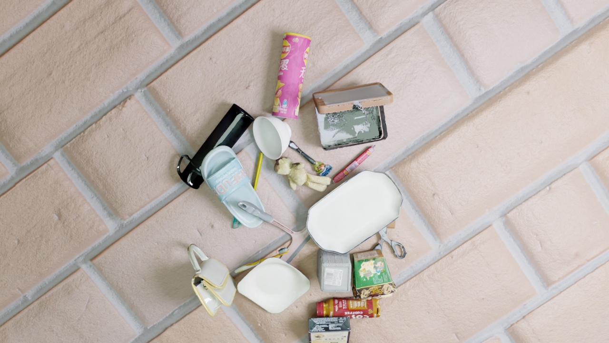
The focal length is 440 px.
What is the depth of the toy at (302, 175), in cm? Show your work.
Opposite edges: (275, 163), (324, 190)
Real size parallel to the image plane ≈ 15.0 cm
Apparent size = sqrt((324 - 275)^2 + (190 - 163)^2) = 56 px
Depth = focal length * real size / apparent size = 440 * 15.0 / 56 = 117.9 cm
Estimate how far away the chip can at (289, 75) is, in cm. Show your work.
Opposite edges: (297, 33), (283, 118)
Real size parallel to the image plane ≈ 22.1 cm
Apparent size = sqrt((297 - 283)^2 + (118 - 33)^2) = 86 px
Depth = focal length * real size / apparent size = 440 * 22.1 / 86 = 113.1 cm
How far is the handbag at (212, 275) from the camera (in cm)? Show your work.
Opposite edges: (191, 244), (227, 306)
Real size parallel to the image plane ≈ 18.9 cm
Apparent size = sqrt((227 - 191)^2 + (306 - 244)^2) = 72 px
Depth = focal length * real size / apparent size = 440 * 18.9 / 72 = 115.5 cm
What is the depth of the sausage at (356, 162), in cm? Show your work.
Opposite edges: (333, 182), (375, 146)
Real size parallel to the image plane ≈ 14.9 cm
Apparent size = sqrt((375 - 333)^2 + (182 - 146)^2) = 55 px
Depth = focal length * real size / apparent size = 440 * 14.9 / 55 = 119.2 cm
